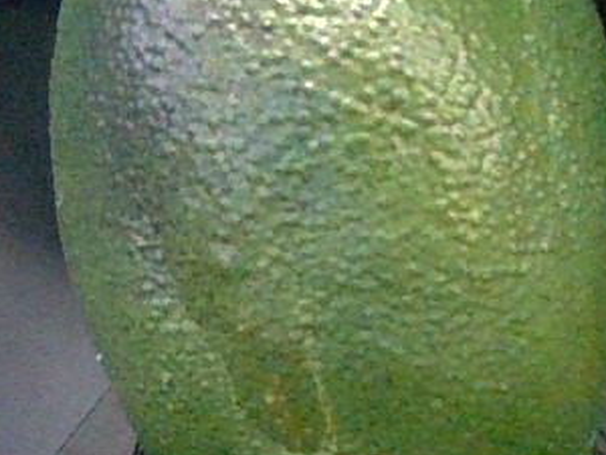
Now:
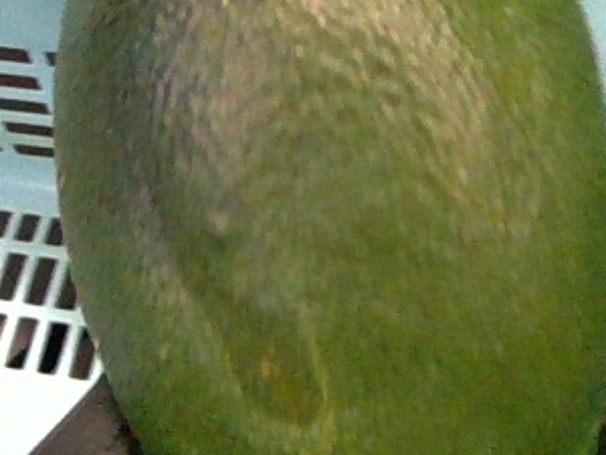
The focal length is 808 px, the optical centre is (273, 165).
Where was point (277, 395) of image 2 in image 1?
moved
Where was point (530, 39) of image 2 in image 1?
moved
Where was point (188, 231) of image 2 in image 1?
moved
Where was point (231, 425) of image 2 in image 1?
moved
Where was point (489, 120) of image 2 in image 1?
moved
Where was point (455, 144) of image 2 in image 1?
moved
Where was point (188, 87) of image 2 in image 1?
moved
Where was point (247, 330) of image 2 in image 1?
moved
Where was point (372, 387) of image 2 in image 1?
moved
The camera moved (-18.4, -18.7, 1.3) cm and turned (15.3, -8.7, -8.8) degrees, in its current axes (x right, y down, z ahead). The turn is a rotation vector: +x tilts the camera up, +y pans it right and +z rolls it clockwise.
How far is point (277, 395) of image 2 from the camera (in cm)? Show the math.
Same point in image 1: it moved, so can't triangulate
Depth by eye ~ 6.8 cm
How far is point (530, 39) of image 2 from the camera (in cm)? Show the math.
Same point in image 1: it moved, so can't triangulate
Depth by eye ~ 6.8 cm
